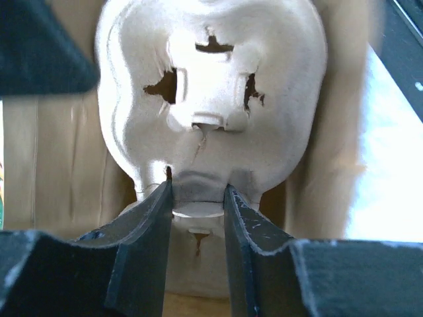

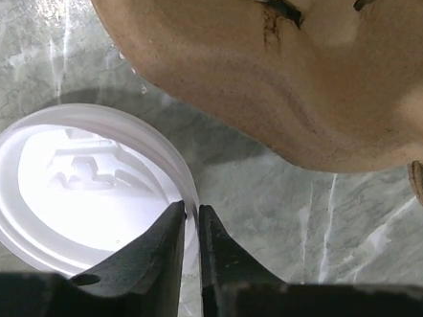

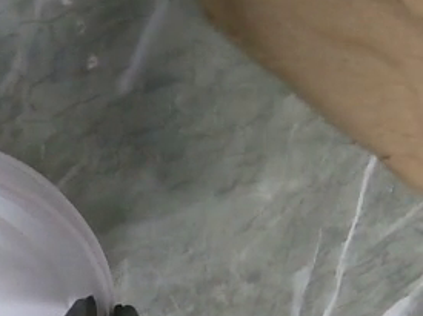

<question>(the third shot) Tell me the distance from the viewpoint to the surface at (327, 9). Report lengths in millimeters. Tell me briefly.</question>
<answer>Somewhere near 93 mm.</answer>
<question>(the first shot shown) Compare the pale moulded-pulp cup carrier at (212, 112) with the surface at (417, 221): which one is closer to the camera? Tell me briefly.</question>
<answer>It's the pale moulded-pulp cup carrier at (212, 112).</answer>
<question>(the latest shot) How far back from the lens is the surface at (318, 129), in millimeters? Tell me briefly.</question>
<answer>I'd say 178 mm.</answer>
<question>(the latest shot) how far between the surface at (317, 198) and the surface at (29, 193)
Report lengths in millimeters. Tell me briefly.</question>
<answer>They're about 86 mm apart.</answer>
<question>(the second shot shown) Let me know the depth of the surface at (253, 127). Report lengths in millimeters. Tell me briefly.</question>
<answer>Somewhere near 93 mm.</answer>
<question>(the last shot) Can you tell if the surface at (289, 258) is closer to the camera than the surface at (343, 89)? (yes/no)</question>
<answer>No</answer>
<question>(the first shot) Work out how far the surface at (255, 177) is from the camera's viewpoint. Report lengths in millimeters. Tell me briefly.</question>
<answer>139 mm.</answer>
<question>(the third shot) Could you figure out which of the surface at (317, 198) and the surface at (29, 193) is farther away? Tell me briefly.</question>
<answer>The surface at (317, 198) is farther.</answer>
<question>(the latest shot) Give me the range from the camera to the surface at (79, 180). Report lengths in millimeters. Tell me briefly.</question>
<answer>161 mm or so.</answer>
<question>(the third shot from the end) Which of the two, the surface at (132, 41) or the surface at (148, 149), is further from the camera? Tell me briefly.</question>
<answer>The surface at (148, 149) lies farther out.</answer>
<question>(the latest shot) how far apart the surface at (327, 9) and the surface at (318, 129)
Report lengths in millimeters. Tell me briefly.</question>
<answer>87 mm or so.</answer>
